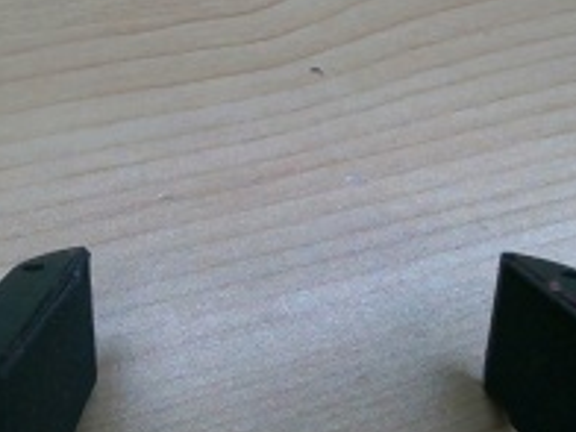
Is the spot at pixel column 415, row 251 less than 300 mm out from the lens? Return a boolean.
True
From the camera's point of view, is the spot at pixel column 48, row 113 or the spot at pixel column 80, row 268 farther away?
The spot at pixel column 48, row 113
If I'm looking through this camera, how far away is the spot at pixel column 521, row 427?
Approximately 92 mm
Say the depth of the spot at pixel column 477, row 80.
Approximately 152 mm
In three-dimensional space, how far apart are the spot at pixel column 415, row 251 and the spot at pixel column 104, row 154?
Approximately 66 mm
